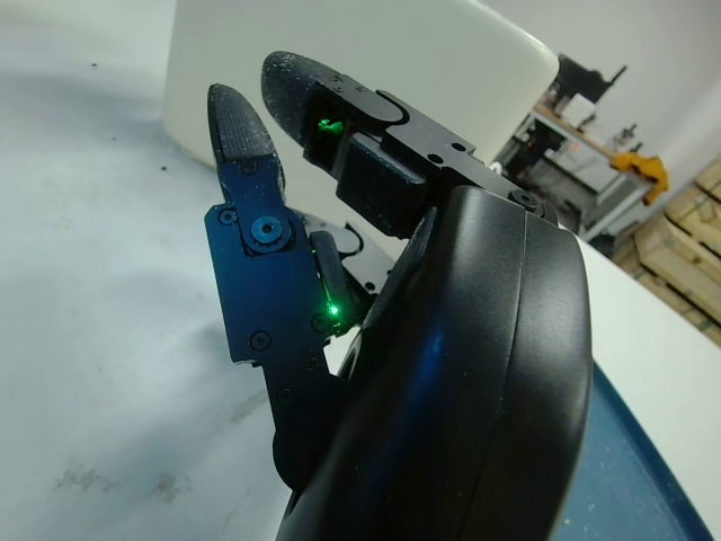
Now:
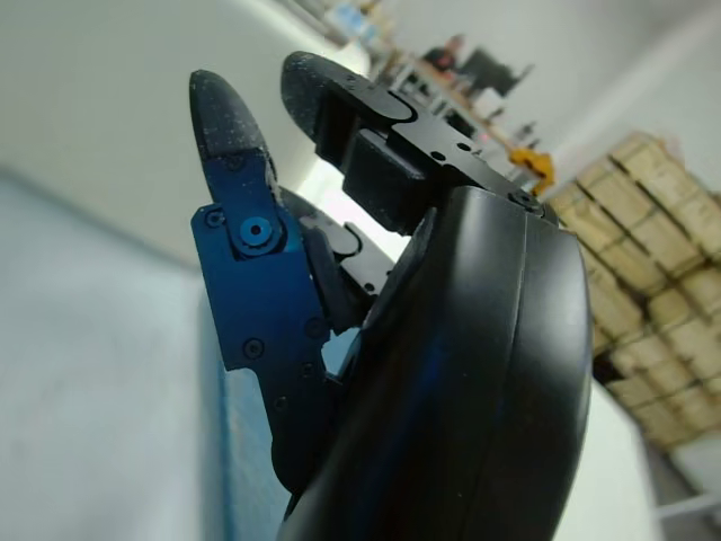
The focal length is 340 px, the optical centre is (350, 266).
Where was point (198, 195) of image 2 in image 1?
hidden
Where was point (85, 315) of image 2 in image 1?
hidden
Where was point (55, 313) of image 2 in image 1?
hidden
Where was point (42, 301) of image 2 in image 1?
hidden
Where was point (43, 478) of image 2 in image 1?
hidden
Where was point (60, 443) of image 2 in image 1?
hidden
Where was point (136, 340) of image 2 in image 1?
hidden
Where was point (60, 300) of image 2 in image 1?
hidden
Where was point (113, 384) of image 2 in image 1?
hidden
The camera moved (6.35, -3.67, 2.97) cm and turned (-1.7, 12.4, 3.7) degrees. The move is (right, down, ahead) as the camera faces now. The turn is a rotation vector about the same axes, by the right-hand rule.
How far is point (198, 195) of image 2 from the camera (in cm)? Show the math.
Same point in image 1: hidden, so can't triangulate
Depth ≈ 22.2 cm
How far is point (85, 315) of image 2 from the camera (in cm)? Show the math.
Same point in image 1: hidden, so can't triangulate
Depth ≈ 19.5 cm
